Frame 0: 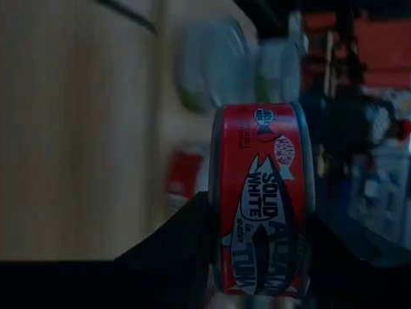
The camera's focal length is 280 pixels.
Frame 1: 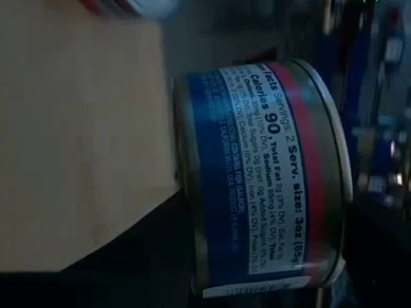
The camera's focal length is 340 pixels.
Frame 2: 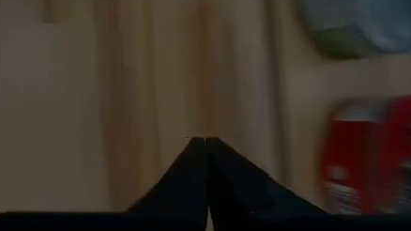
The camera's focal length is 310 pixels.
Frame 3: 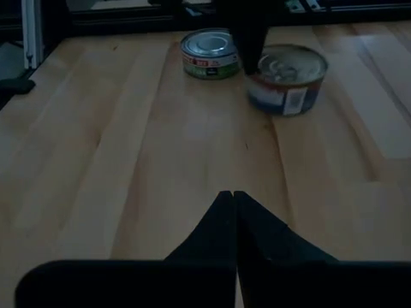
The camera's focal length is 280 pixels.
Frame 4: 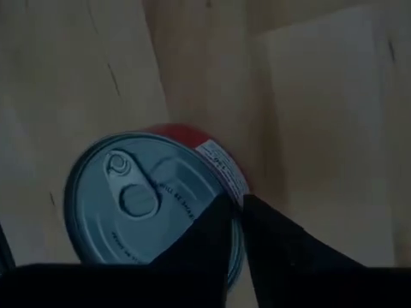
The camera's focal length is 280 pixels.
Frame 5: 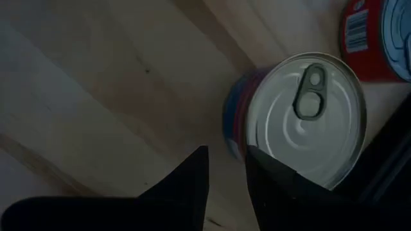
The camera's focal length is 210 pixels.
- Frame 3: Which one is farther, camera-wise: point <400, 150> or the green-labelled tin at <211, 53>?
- the green-labelled tin at <211, 53>
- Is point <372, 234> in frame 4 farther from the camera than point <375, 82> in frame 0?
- no
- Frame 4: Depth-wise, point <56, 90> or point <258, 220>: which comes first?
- point <258, 220>
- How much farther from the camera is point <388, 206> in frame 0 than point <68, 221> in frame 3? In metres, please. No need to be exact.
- 3.46 m
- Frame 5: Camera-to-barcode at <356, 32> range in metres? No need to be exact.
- 0.15 m
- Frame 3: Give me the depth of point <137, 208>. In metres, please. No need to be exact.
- 0.23 m
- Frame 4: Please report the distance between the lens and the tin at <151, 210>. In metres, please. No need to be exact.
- 0.12 m
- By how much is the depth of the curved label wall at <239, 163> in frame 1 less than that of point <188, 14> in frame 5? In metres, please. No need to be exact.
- 0.05 m
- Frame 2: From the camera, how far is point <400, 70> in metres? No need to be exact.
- 0.52 m
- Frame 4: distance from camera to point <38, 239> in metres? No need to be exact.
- 0.19 m
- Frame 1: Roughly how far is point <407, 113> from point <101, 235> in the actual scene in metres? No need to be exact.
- 3.40 m
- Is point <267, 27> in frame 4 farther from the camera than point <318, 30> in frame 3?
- no
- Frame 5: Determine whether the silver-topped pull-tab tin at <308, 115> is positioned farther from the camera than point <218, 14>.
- no
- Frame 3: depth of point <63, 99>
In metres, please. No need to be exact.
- 0.35 m
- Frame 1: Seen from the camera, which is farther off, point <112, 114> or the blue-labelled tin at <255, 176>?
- point <112, 114>
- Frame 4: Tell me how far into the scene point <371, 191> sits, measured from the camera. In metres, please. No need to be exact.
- 0.12 m
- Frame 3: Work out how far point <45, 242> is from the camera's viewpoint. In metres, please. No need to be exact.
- 0.21 m
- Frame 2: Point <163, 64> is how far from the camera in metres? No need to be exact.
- 0.30 m
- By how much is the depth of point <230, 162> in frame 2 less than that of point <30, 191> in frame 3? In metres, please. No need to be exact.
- 0.16 m
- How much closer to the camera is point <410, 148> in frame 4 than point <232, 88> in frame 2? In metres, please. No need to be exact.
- 0.23 m
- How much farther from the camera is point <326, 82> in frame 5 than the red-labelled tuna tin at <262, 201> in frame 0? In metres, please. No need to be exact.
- 0.03 m
